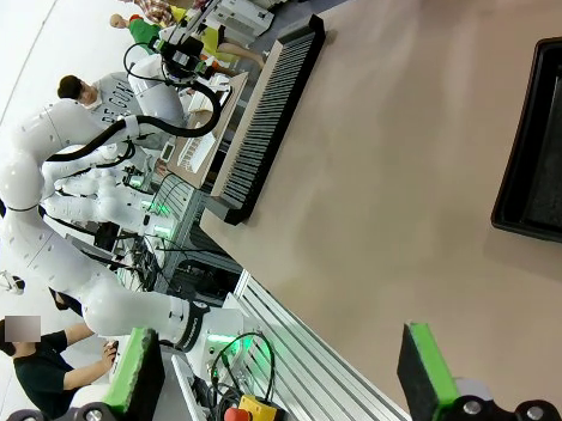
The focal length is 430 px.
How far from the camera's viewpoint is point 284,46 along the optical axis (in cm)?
100.0

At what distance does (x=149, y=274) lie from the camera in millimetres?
2135

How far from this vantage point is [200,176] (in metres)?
2.002

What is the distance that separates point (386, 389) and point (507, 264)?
0.569ft

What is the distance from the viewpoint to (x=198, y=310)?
1.001 metres

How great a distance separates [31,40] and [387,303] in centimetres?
517.2

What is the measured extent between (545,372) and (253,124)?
2.758ft

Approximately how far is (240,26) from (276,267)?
434.8 cm

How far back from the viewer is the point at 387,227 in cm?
49.9

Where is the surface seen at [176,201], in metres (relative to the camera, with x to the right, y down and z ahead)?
(-0.552, -0.048, 2.240)

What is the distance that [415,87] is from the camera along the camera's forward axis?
0.541 m

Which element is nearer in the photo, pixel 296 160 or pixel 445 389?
pixel 445 389

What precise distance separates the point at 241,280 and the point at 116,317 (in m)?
0.365

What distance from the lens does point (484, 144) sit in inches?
15.94

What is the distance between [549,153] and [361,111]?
34.9 centimetres

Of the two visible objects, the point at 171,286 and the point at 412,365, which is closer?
the point at 412,365

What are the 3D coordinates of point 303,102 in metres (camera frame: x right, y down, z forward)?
(0.046, -0.217, 0.846)

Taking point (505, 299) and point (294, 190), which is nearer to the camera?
point (505, 299)

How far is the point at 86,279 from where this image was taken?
2.879 feet

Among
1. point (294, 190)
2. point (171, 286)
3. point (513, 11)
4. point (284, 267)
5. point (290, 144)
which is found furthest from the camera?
point (171, 286)

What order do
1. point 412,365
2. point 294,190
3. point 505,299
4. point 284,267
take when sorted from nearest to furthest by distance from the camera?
point 412,365 → point 505,299 → point 284,267 → point 294,190

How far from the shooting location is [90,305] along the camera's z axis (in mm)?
876

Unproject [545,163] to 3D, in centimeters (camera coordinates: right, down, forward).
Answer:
(23.2, -4.1, 32.6)
